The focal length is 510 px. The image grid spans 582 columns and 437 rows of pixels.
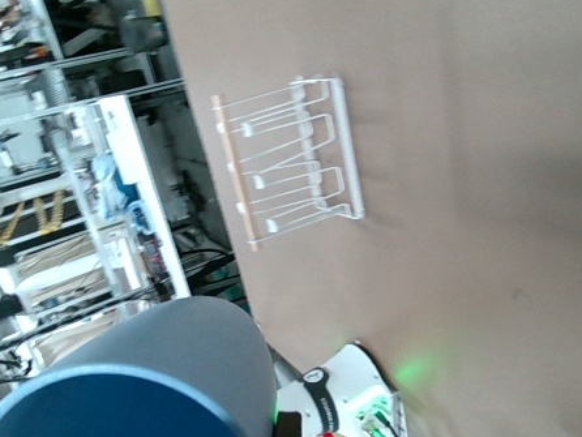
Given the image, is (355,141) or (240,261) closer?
(355,141)

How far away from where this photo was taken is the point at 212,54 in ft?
3.955

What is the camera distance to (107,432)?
17.9cm

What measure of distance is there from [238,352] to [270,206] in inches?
37.04

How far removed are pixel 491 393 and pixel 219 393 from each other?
0.676m

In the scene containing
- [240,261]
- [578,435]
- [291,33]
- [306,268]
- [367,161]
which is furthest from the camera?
[240,261]

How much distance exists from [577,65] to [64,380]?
1.560ft

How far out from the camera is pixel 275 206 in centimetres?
107.3

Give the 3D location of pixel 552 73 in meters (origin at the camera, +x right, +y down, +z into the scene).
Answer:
(0.245, -0.136, 0.473)

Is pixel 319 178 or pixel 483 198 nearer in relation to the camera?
pixel 483 198

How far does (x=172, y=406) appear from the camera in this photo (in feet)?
0.660

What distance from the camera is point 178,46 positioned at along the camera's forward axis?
1.394m

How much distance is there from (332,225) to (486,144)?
0.424m

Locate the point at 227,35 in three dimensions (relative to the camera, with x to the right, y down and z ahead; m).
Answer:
(-0.132, -0.382, 1.092)

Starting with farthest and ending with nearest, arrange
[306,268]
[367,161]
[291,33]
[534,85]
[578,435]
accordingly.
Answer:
[306,268], [291,33], [367,161], [578,435], [534,85]

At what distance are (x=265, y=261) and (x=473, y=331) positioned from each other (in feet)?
2.407

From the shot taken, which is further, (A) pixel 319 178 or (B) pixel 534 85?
(A) pixel 319 178

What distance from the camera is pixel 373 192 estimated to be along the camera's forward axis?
0.799m

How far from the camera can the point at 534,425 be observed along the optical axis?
638 mm

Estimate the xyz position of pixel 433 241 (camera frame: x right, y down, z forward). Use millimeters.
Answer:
(201, 33, 705)

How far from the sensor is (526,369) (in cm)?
61.8

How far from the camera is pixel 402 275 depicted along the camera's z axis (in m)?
0.802

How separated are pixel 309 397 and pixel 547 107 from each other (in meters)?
0.662
